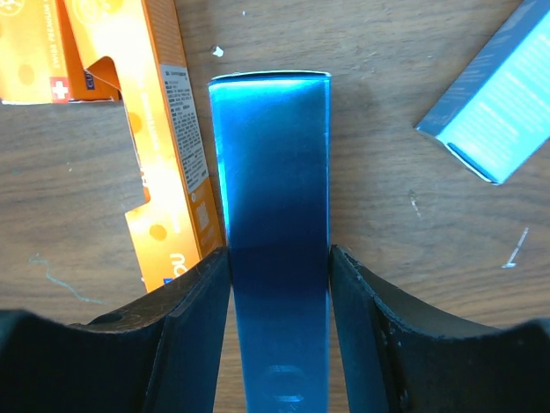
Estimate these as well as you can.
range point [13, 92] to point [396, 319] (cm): 17.8
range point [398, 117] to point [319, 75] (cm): 6.5
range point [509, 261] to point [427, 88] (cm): 10.1
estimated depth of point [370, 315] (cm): 7.7
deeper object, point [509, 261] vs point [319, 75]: point [509, 261]
